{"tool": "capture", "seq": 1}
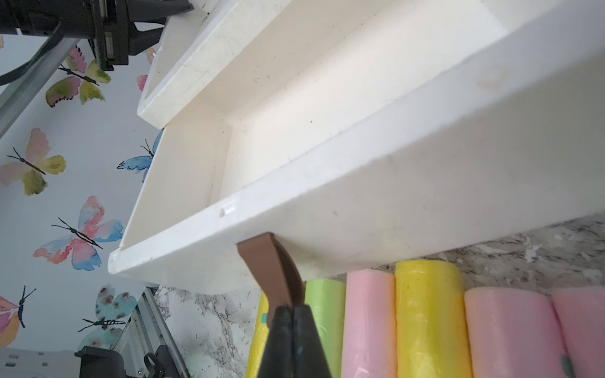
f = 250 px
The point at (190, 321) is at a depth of 17.5 inches.
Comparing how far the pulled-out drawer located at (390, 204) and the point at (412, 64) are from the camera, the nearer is the pulled-out drawer located at (390, 204).
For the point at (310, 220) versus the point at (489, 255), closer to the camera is the point at (310, 220).
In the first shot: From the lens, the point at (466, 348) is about 7.4 inches away.
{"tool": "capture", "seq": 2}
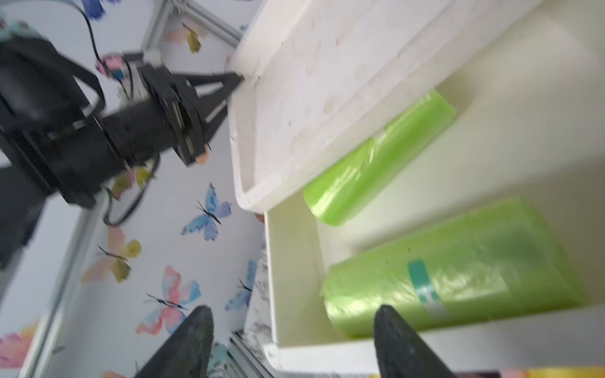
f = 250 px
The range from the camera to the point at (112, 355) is 20.0 inches.
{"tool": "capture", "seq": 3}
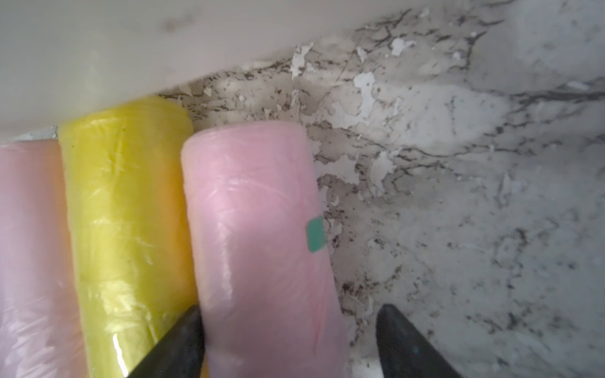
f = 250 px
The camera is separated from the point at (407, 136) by 4.3 inches.
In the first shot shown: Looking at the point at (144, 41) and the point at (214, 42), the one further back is the point at (144, 41).
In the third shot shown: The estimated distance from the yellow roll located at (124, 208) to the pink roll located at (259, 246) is 2.1 inches.
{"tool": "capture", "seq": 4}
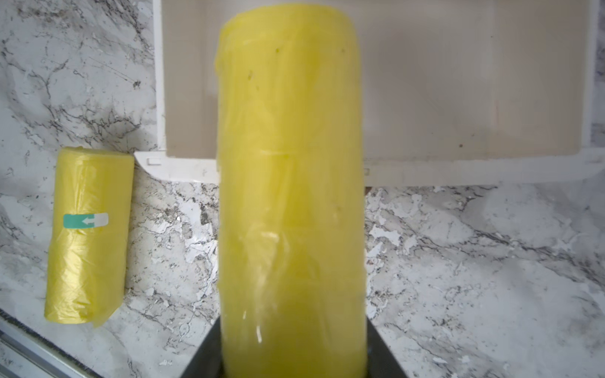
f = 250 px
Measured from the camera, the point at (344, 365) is 2.8 inches away.
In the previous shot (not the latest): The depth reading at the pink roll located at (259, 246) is 3.0 inches.
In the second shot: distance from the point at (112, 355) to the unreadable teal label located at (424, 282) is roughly 25.8 inches
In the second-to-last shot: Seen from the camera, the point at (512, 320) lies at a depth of 4.1 inches.
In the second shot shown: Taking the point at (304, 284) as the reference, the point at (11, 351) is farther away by 7.4 inches.
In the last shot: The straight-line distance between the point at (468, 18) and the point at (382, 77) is 3.1 inches.
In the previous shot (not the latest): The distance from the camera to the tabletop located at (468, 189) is 4.2 inches.
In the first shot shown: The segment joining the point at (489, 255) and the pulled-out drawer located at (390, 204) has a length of 8.1 inches.
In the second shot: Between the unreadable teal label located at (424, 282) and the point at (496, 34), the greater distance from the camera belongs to the unreadable teal label located at (424, 282).
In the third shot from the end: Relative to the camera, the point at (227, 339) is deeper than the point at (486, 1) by 22.0 inches.
